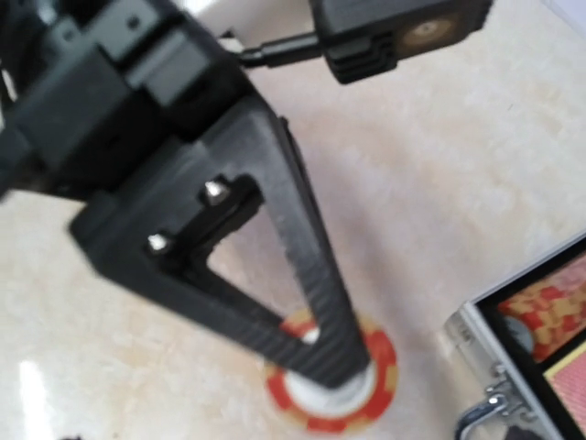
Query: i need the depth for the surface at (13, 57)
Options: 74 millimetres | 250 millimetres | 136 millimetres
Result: 136 millimetres
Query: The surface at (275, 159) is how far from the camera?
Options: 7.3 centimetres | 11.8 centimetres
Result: 11.8 centimetres
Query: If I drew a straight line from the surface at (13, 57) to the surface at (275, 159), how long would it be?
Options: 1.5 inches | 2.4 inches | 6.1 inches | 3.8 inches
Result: 3.8 inches
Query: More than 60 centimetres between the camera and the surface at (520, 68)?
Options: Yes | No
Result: No
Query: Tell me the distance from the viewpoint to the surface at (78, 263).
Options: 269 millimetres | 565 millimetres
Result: 269 millimetres
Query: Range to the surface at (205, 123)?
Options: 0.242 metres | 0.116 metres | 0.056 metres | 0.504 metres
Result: 0.116 metres
